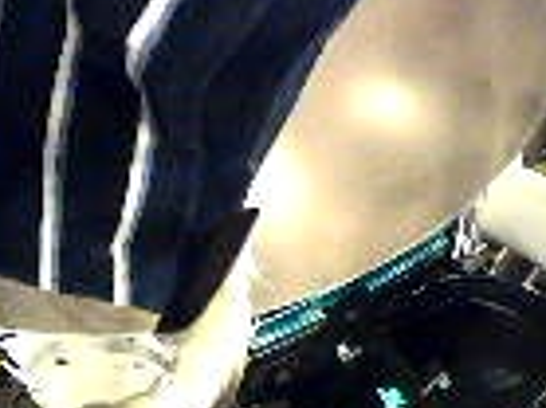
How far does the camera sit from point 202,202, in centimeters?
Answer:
Its depth is about 9.3 centimeters.
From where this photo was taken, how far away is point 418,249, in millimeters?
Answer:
302 millimeters or so.
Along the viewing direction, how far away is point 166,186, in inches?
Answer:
Its depth is about 3.5 inches.
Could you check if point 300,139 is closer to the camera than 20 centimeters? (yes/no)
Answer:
yes
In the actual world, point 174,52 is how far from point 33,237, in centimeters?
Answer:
They're about 7.6 centimeters apart.
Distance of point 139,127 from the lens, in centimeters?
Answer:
Depth: 8.1 centimeters.
